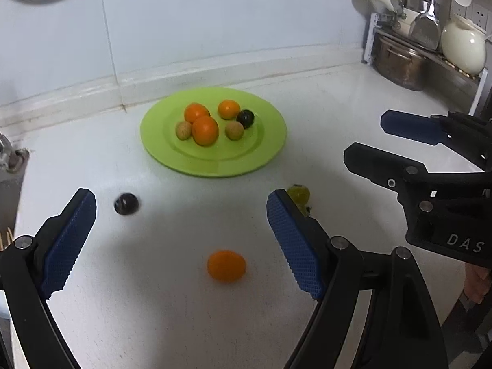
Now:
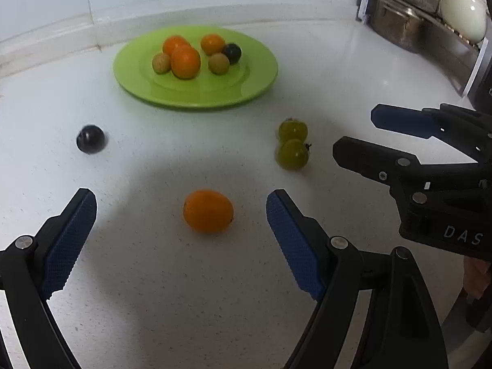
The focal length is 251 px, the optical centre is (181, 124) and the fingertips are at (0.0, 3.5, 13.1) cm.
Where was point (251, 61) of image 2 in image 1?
[263, 125]
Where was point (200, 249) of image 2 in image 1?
[220, 295]
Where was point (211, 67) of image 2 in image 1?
[227, 133]
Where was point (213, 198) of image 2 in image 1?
[231, 257]
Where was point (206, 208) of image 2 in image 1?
[224, 262]
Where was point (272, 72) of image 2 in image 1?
[282, 136]
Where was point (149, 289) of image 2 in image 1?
[179, 324]
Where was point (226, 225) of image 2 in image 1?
[240, 275]
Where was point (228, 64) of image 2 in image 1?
[242, 129]
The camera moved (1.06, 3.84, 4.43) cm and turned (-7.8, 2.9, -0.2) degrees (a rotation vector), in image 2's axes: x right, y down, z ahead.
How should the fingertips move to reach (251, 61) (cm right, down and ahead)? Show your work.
Same point in image 1: (263, 125)
Lens distortion: too large to triangulate
Estimated depth ≈ 33.1 cm
Right of the camera ≈ 9.7 cm
Down from the camera ≈ -8.8 cm
From the fingertips = (right, down, depth) - fingertips = (9.7, -8.8, 33.1) - (0.0, 3.5, 13.1) = (9.7, -12.3, 20.0) cm
Between the fingers? no
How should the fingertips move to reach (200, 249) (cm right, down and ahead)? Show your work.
Same point in image 1: (220, 295)
Lens distortion: too large to triangulate
Estimated depth ≈ 16.2 cm
Right of the camera ≈ 1.3 cm
Down from the camera ≈ 8.9 cm
From the fingertips = (right, down, depth) - fingertips = (1.3, 8.9, 16.2) - (0.0, 3.5, 13.1) = (1.3, 5.4, 3.1) cm
Between the fingers? no
